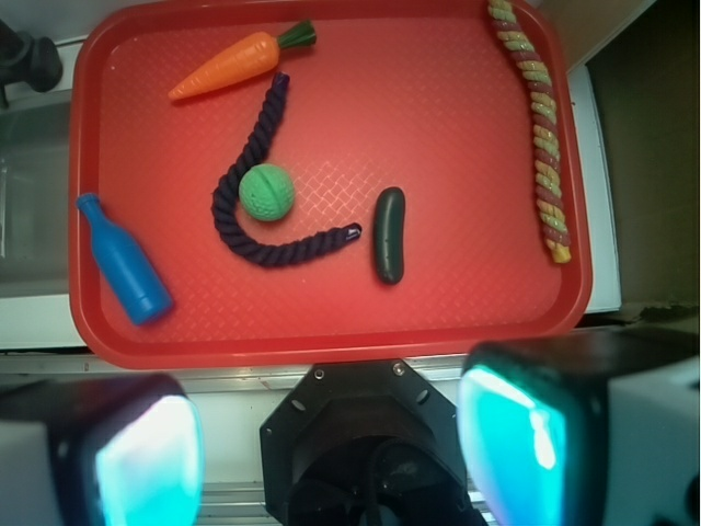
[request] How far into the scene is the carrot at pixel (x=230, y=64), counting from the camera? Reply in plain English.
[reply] About 11 inches from the camera.
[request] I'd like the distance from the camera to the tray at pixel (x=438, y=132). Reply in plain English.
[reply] It's about 12 inches away.
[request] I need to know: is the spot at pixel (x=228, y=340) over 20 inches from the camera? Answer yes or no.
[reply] no
